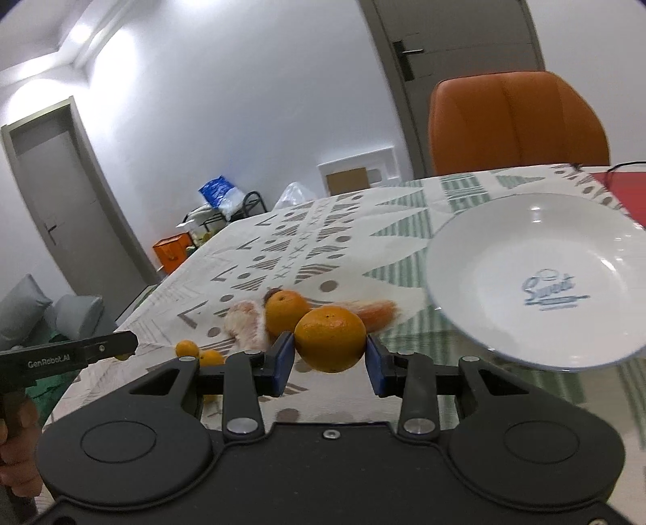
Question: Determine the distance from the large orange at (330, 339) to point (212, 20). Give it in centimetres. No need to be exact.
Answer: about 210 cm

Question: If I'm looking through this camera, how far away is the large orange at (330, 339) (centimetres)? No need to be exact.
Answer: about 12 cm

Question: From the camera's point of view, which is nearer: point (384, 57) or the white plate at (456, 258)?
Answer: the white plate at (456, 258)

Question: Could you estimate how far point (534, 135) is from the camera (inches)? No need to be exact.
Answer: about 22 in

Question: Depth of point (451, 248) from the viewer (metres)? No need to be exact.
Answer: about 0.24 m

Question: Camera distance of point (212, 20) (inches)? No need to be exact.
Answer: about 51 in

